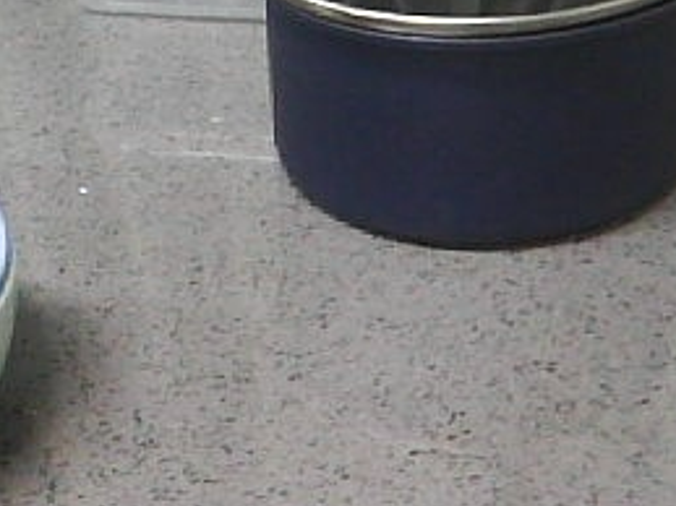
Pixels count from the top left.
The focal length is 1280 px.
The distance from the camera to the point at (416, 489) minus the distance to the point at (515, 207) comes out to -0.08 m.
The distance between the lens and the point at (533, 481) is 0.38 m.
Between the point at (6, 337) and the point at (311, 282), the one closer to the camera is the point at (6, 337).
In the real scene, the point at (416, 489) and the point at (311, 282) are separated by 0.11 m, point to point.
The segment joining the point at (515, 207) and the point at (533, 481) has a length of 0.12 m.
